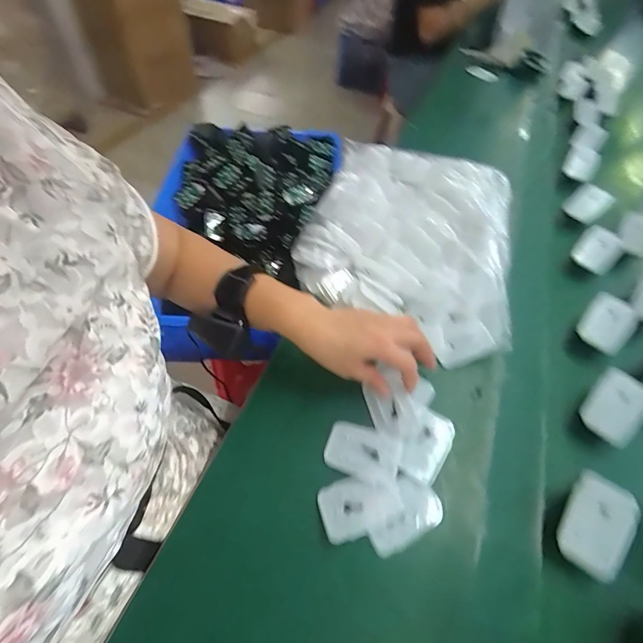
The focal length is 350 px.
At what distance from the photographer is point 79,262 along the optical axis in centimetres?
18.0

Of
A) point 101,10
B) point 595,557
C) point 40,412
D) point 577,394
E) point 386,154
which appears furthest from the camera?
point 101,10

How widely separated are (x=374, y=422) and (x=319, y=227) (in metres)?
0.259

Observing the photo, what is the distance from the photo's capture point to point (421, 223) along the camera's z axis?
0.446 metres

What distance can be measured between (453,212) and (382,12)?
208.9cm

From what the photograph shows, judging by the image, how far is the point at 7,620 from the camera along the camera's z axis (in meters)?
0.150

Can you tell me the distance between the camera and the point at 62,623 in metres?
0.181

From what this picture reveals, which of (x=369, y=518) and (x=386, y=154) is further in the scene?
(x=386, y=154)

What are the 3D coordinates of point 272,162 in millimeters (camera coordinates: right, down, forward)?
(-114, -371, 821)

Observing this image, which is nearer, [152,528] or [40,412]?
[40,412]

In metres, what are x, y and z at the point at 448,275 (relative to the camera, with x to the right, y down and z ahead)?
(0.160, -0.058, 0.443)

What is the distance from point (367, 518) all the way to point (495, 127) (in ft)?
3.542

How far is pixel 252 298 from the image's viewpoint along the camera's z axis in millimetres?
351

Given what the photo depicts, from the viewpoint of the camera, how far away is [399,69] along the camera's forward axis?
129.0cm

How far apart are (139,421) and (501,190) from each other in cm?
54.7

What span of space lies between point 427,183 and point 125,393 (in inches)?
18.23

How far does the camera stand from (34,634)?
16.4cm

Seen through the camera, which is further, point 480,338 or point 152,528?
point 480,338

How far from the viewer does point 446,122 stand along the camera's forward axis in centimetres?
112.0

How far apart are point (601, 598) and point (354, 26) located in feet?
8.168

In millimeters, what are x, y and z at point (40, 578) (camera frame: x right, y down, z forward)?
(-131, 119, 163)

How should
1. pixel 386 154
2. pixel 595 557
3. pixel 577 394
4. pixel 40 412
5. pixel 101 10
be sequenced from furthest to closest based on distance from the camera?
pixel 101 10 > pixel 386 154 > pixel 577 394 > pixel 595 557 > pixel 40 412

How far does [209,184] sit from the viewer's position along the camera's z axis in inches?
30.37
